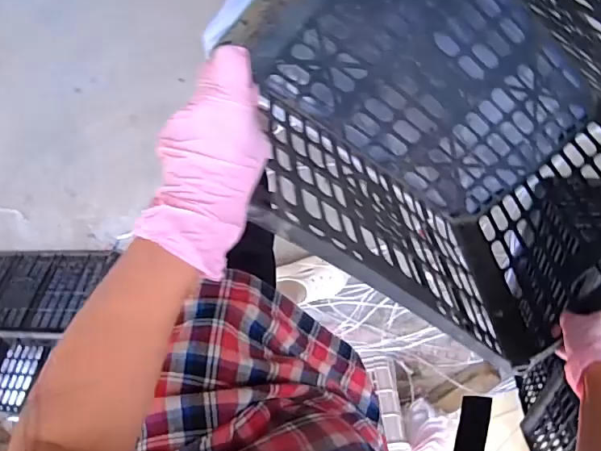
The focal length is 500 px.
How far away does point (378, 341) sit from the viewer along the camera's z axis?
4.587ft

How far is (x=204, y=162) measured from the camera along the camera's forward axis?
12.48 inches

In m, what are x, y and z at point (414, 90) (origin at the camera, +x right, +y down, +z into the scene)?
(0.147, -0.180, 0.626)

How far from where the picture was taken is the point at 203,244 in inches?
12.28

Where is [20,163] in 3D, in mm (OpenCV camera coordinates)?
(-640, -157, 1002)

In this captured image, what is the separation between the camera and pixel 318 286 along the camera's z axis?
1.176 meters

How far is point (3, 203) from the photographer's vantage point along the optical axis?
1.065 metres

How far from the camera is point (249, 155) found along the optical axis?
32.5 cm

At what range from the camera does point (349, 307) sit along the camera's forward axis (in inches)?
50.93

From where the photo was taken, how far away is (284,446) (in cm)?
40.8

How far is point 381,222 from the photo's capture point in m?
0.560
